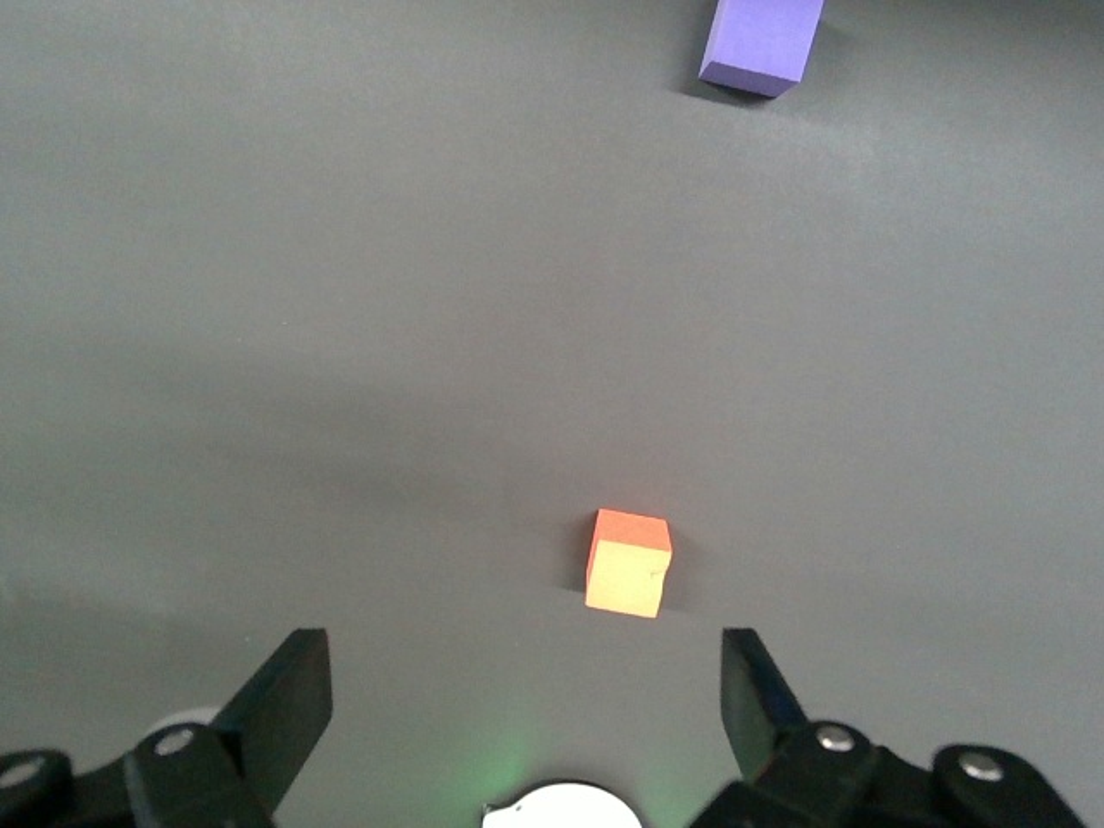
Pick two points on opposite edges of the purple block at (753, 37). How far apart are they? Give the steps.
Physical span ≈ 6.4 cm
Edge pixels: (713, 27), (808, 52)
Apparent span = √((808 − 713)² + (52 − 27)²) = 98 px
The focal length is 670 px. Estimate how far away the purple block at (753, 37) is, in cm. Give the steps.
Depth = focal length × physical span / apparent span = 670 × 6.4 / 98 = 43.8 cm
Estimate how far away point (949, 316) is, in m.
0.529
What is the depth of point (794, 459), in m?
0.568
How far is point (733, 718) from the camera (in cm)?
13.6
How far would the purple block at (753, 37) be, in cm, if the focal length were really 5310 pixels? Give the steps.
Depth = focal length × physical span / apparent span = 5310 × 6.4 / 98 = 346.8 cm
